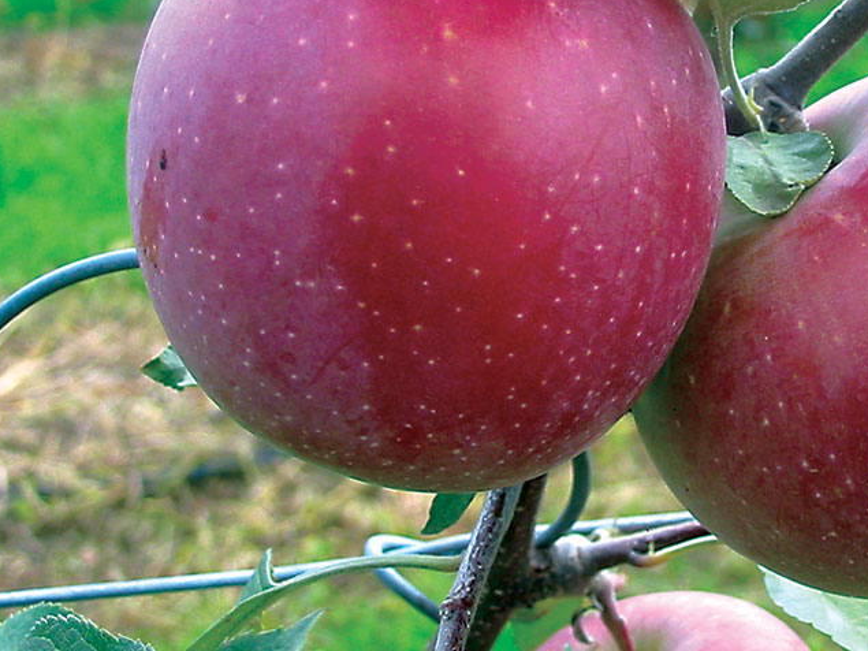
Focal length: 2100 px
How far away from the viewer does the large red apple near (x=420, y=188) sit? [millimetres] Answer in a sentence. It's about 262 mm away.
